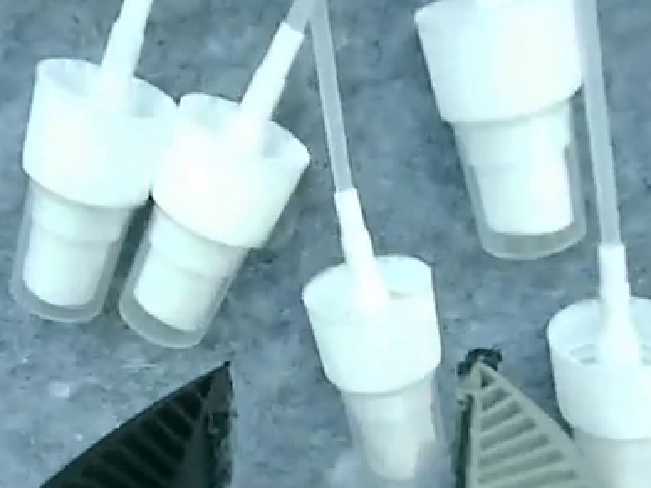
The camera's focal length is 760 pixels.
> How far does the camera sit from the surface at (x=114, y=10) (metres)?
0.126
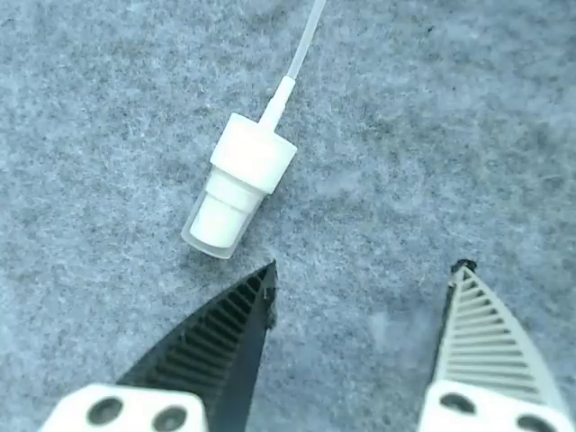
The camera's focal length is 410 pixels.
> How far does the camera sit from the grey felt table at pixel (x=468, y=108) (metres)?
0.127
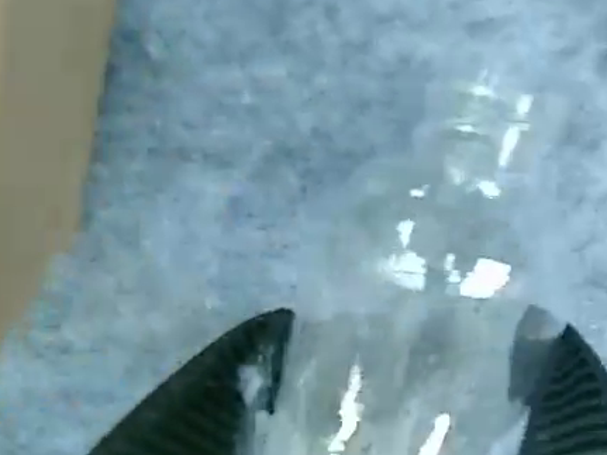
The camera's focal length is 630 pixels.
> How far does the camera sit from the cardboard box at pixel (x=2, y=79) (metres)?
0.070
